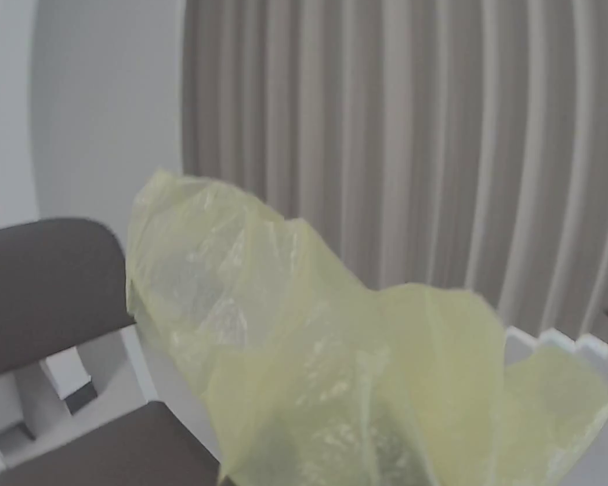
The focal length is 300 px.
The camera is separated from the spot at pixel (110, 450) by 41.0 cm.
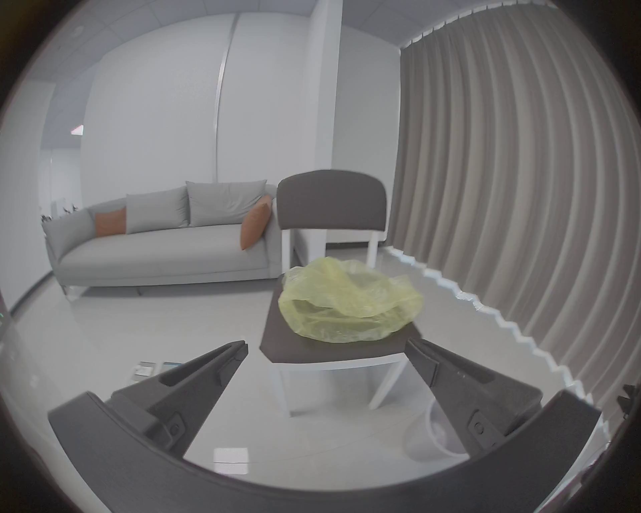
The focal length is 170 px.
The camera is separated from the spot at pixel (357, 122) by 163.1 cm.
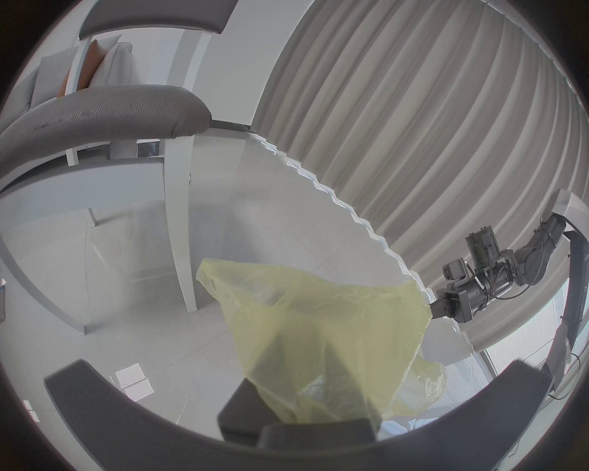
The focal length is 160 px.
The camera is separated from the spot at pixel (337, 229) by 100.4 cm.
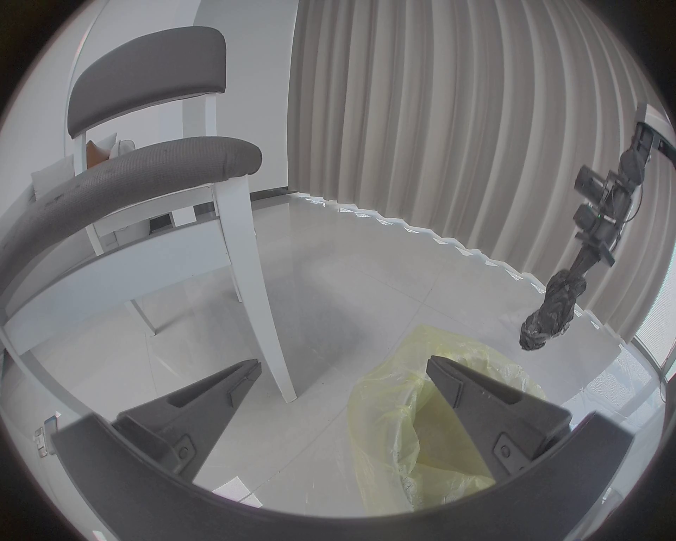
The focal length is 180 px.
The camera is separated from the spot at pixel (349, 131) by 124.5 cm.
